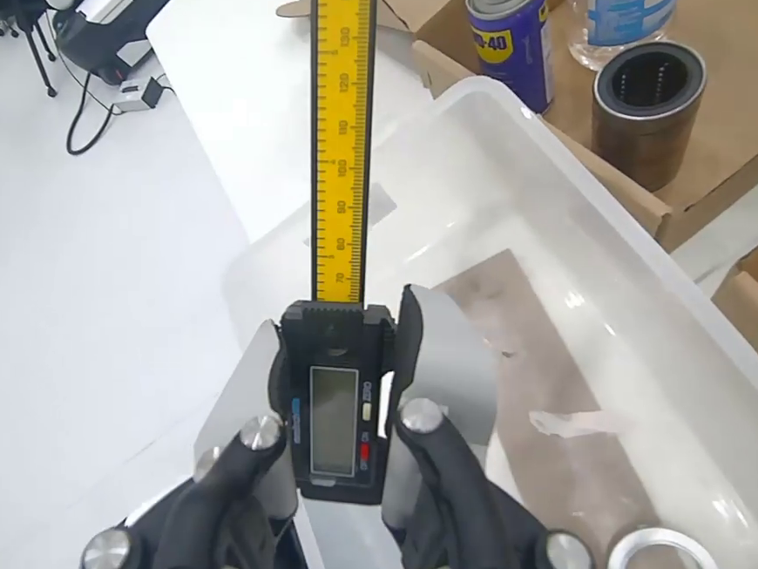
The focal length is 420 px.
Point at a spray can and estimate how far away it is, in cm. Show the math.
Location: (508, 15)
Edges: (473, 32), (548, 24)
Size in pixels = √((548 − 473)² + (32 − 24)²) = 75 px
Physical size ≈ 4.3 cm
Depth = focal length × physical size ÷ size in pixels = 420 × 4.3 ÷ 75 = 24.1 cm
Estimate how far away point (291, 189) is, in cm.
39.6
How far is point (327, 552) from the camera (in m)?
0.20
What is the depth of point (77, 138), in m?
2.15
